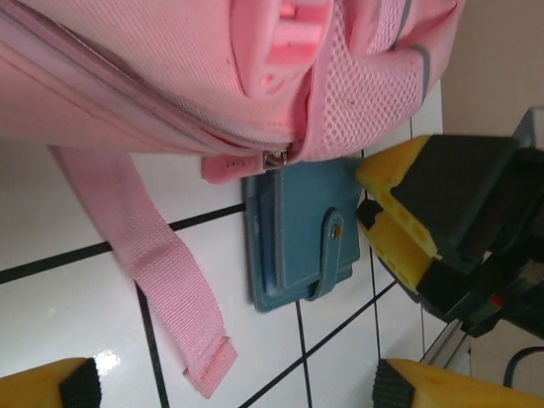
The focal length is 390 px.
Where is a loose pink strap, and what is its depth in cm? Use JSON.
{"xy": [168, 282], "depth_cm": 15.8}
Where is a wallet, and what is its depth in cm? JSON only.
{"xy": [302, 233], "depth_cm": 20.3}
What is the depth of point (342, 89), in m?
0.142
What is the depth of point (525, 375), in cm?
49.4
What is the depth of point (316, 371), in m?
0.249
